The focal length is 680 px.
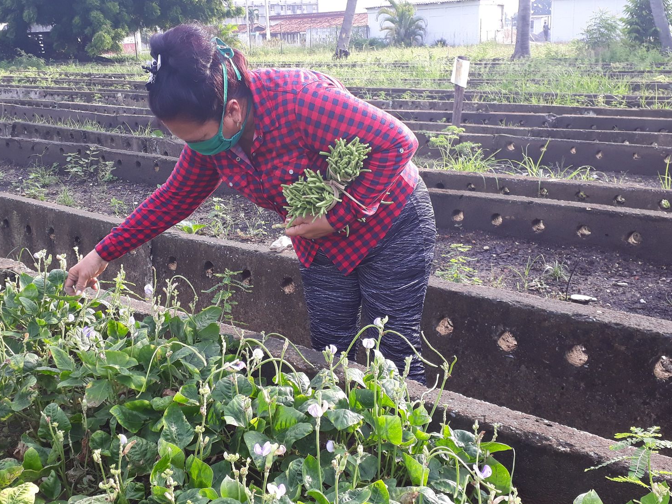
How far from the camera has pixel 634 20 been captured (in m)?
21.1

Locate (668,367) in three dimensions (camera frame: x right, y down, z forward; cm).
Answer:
(125, 44, 271)

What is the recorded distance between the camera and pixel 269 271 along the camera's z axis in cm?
353

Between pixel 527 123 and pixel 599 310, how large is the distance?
5875mm

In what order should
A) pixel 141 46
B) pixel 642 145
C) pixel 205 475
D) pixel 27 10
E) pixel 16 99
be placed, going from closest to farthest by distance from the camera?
pixel 205 475
pixel 642 145
pixel 16 99
pixel 27 10
pixel 141 46

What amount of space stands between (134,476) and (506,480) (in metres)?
0.77

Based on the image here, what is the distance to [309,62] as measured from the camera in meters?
19.9

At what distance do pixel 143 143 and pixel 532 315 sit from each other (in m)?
5.22

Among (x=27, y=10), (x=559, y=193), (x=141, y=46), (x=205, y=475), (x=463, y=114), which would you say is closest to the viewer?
(x=205, y=475)

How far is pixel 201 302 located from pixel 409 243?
1.71 m

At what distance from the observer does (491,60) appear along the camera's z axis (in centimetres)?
1928

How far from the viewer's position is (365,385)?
1.60m

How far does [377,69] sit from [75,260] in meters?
13.8

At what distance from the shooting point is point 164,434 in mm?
1417

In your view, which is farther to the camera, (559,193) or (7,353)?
(559,193)

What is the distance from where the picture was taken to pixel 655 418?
2714mm

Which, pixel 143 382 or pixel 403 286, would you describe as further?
pixel 403 286

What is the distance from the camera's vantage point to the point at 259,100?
210cm

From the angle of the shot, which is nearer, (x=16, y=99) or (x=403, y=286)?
(x=403, y=286)

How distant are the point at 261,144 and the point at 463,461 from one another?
1.23 m

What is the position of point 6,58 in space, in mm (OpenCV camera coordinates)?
(-14948, -8782, 29636)

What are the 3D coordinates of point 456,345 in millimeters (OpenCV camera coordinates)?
(545, 425, 3190)

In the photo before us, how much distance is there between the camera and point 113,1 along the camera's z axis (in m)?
27.6
